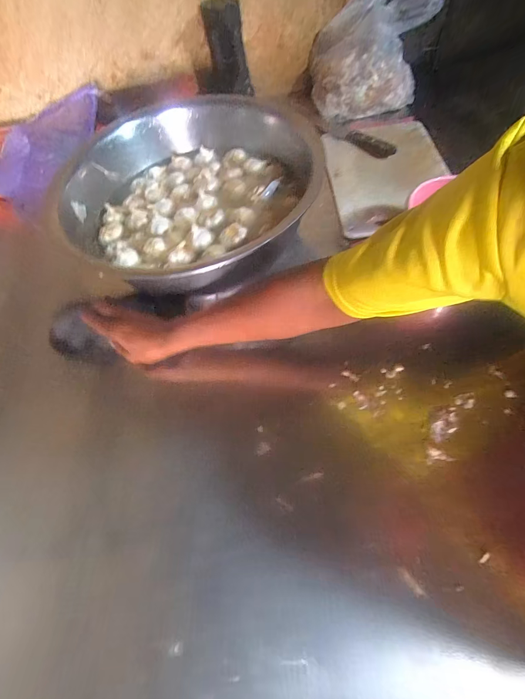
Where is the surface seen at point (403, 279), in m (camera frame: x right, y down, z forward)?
(0.125, -0.063, 0.278)

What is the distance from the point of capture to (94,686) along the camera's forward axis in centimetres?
39.8

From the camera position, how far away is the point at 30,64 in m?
0.768

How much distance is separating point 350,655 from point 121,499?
0.328m

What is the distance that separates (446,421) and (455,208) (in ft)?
1.033

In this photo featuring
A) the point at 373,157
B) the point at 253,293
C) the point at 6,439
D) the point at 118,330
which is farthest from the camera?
the point at 373,157

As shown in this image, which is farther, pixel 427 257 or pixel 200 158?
pixel 200 158

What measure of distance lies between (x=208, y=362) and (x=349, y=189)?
456 mm

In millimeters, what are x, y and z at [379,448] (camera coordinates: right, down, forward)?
(158, 128, 448)

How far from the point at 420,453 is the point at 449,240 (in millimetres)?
302

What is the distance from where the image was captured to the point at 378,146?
0.673 m

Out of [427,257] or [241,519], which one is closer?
[427,257]

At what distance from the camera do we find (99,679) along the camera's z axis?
1.315 ft

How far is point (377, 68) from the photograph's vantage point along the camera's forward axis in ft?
2.245

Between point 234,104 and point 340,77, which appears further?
point 340,77

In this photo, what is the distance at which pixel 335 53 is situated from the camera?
28.29 inches

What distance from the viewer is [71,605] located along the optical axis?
44.7cm

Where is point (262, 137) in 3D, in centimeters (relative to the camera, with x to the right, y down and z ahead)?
(0.3, -44.7, 64.7)

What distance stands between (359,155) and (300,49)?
0.428m

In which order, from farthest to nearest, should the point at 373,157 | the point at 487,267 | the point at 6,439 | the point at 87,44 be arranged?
the point at 87,44 → the point at 373,157 → the point at 6,439 → the point at 487,267

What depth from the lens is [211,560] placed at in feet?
1.403

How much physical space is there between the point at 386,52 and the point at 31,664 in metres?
1.195

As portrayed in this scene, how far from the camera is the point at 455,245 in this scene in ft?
0.766
